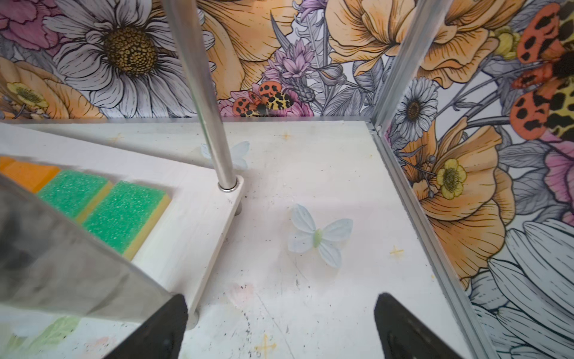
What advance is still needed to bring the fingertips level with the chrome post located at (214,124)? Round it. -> 16cm
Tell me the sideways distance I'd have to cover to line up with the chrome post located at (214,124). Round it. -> 7cm to the left
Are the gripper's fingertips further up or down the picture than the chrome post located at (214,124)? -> down
